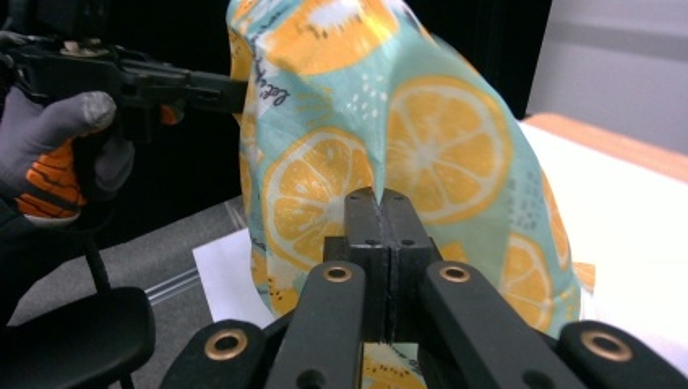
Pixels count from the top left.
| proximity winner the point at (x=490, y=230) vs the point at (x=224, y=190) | the point at (x=490, y=230) |
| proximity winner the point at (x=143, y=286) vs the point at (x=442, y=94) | the point at (x=442, y=94) |
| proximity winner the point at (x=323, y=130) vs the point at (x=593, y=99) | the point at (x=323, y=130) |
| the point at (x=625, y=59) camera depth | 1.24 m |
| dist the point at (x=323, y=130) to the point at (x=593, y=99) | 1.64 m |
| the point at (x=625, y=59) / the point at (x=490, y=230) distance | 1.54 m |
